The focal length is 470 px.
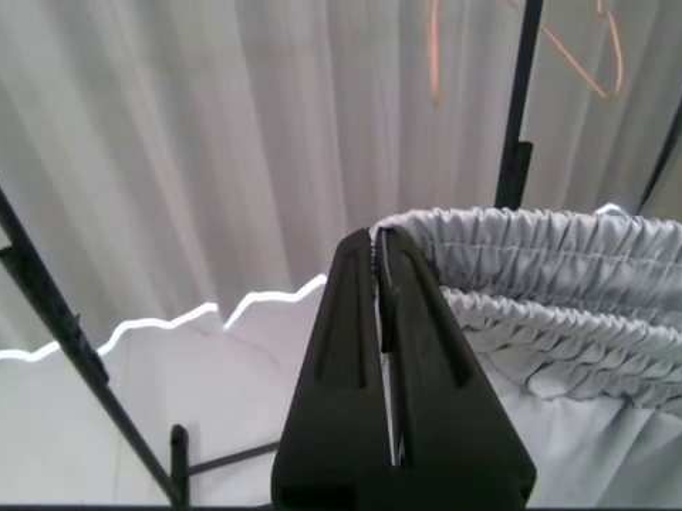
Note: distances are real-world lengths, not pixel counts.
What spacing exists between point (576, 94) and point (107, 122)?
1363 mm

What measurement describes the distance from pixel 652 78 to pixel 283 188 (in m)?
1.256

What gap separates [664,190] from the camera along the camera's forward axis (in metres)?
1.520

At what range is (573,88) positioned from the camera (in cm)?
143.3

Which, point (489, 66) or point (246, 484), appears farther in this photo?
point (489, 66)

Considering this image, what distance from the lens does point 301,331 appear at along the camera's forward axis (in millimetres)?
1439

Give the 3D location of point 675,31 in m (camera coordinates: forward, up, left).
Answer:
(1.423, 0.692, -1.034)

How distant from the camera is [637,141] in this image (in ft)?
5.368

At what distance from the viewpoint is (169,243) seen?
1.349 m

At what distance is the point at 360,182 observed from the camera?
4.564ft

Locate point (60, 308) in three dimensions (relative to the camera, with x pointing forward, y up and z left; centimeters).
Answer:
(66.0, -7.8, 40.8)

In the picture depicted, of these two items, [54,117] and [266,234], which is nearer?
[54,117]

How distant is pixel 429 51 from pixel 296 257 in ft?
2.372

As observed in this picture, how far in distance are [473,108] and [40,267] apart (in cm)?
119.5

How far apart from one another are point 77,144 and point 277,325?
29.94 inches

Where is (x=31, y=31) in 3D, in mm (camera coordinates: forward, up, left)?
(974, 483, 666)

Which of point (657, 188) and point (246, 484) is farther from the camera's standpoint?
point (657, 188)

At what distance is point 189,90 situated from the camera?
1132 millimetres

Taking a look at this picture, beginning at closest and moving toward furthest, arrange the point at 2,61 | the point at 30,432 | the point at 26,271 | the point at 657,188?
the point at 26,271 < the point at 2,61 < the point at 30,432 < the point at 657,188

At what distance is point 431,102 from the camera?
132.5cm

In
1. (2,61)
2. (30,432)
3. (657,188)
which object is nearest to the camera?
(2,61)

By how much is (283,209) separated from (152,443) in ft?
2.392

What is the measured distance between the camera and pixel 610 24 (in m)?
1.338
